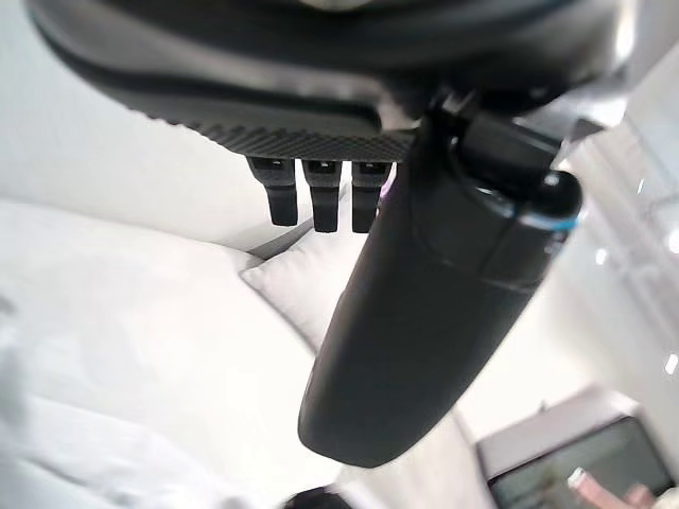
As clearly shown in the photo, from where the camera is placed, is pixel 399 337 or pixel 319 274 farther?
pixel 319 274

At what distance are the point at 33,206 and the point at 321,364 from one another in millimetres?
459

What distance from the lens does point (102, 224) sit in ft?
1.410

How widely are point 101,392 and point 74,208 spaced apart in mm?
240

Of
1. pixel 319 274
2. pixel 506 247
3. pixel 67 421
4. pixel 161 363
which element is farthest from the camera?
pixel 319 274

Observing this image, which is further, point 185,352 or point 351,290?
point 185,352

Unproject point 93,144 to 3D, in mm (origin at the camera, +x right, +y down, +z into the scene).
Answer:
(-300, -140, 369)

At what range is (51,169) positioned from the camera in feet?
1.163

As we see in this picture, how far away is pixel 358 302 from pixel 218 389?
45.0 cm

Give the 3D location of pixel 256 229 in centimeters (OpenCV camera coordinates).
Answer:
(-21.4, -8.0, 69.7)

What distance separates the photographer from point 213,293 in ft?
1.791

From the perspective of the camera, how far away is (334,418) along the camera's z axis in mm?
84

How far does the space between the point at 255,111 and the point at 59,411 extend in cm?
35.3

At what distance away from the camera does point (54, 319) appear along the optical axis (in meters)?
0.309

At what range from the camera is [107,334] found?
1.135 ft

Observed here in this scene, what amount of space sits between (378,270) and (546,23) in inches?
1.64

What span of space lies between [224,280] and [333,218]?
473 millimetres

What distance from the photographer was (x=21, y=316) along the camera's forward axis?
0.286 metres

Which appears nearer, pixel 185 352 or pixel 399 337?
pixel 399 337

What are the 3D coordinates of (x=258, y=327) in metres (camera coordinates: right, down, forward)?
(-0.182, 0.115, 0.606)

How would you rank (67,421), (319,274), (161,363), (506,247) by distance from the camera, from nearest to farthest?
(506,247) → (67,421) → (161,363) → (319,274)

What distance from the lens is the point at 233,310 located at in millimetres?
566

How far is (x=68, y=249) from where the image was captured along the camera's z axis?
0.364 meters
